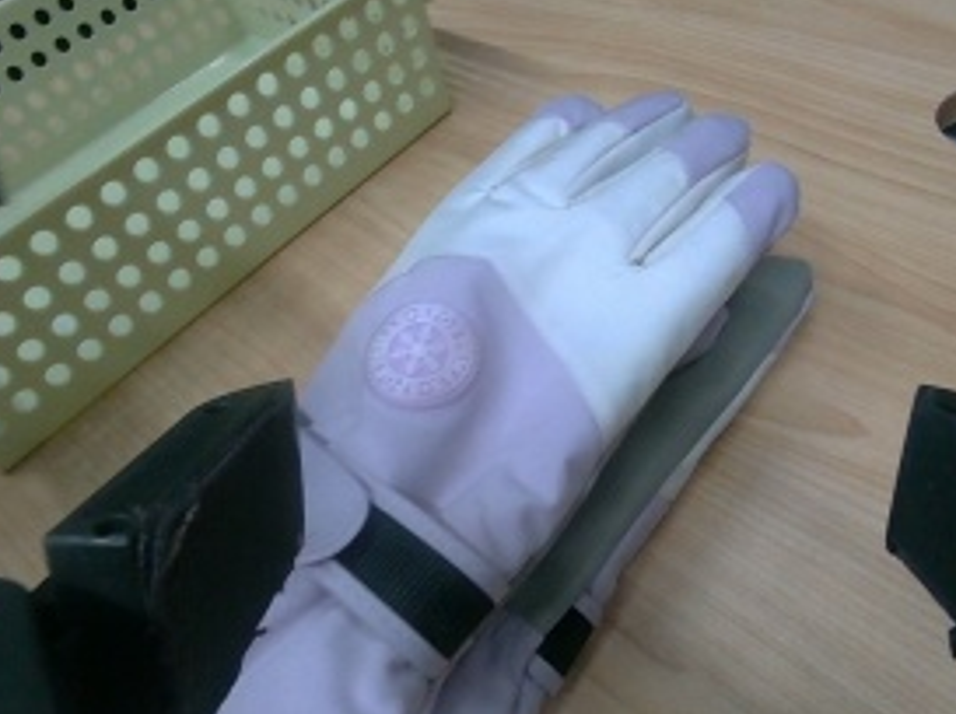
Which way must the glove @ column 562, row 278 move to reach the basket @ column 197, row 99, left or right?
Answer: left
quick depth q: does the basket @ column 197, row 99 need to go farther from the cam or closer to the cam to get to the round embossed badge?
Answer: closer
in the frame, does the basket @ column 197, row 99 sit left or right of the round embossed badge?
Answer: left
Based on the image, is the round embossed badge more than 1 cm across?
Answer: yes
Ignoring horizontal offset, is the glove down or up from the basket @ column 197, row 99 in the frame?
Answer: down
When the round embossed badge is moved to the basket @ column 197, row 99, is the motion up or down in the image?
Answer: up
